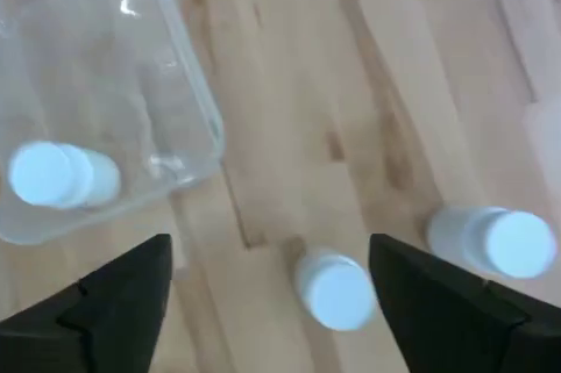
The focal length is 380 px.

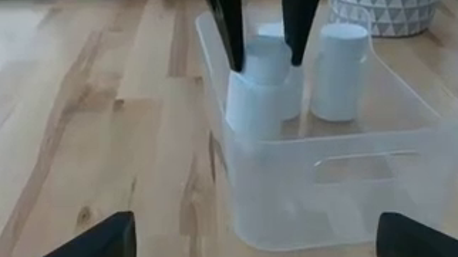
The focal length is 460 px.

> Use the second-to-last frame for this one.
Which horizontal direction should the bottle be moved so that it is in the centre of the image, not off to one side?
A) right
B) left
B)
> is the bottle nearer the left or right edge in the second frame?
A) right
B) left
A)
